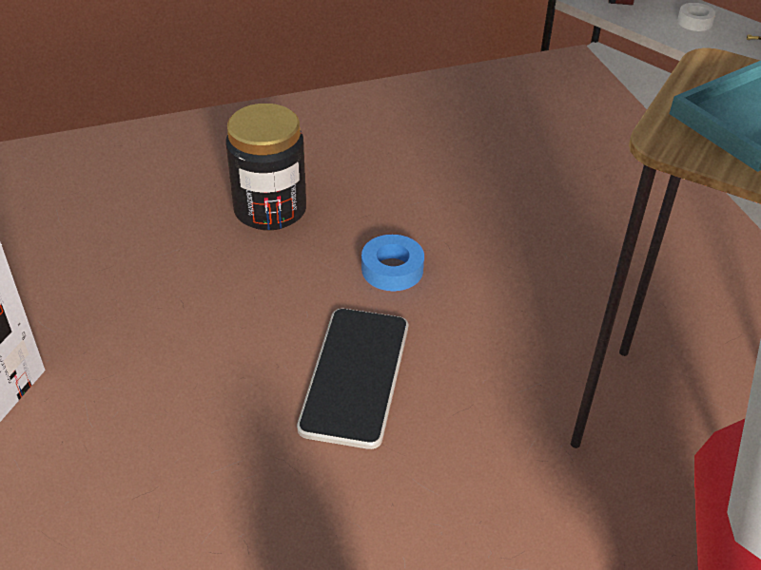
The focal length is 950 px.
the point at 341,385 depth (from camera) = 80.4 cm
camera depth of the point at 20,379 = 78.9 cm
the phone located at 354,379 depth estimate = 80.9 cm
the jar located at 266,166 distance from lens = 89.6 cm
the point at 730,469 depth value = 50.8 cm
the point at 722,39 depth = 137.1 cm
